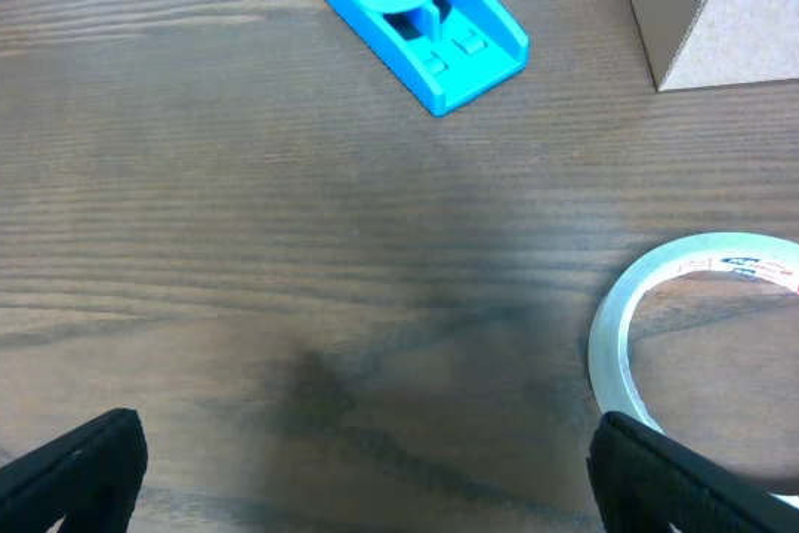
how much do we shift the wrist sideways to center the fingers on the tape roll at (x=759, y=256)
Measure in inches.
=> 5.4 in right
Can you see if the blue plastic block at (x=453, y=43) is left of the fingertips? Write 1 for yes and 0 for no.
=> 0
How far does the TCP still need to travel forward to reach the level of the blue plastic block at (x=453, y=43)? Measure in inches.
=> roughly 7.1 in
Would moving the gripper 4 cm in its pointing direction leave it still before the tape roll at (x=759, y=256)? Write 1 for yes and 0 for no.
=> 1
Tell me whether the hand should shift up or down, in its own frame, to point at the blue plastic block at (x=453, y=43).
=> up
